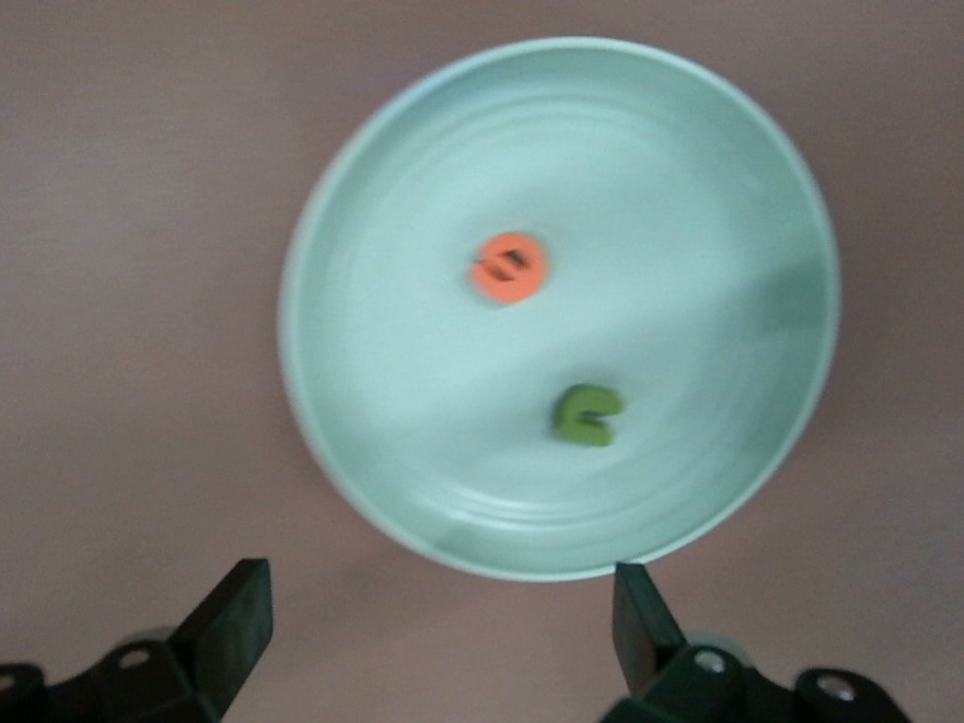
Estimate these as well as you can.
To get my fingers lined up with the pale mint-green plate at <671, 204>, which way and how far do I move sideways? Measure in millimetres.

80 mm right, roughly.

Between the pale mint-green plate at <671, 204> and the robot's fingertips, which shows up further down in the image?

In the image, the robot's fingertips appear further down.

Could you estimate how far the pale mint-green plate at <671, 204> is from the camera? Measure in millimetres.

214 mm or so.

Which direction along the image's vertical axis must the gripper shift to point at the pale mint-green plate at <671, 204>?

Shift up.

